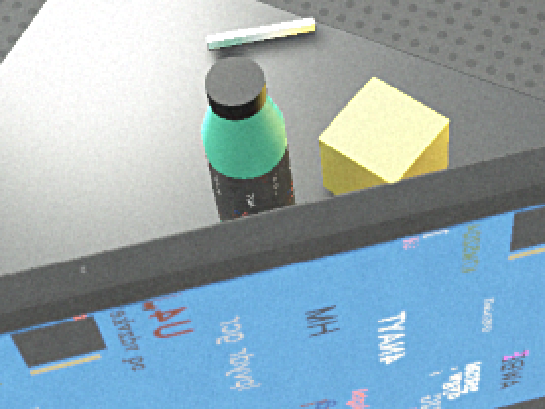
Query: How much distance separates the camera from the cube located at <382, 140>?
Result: around 76.8 cm
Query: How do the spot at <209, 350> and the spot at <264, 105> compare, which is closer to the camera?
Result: the spot at <209, 350>
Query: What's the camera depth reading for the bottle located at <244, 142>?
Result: around 70.4 cm
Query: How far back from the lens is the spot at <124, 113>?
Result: around 85.5 cm
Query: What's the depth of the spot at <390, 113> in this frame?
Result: around 77.7 cm
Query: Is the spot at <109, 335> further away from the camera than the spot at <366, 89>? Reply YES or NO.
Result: NO
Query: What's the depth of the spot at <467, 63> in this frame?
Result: around 160.4 cm
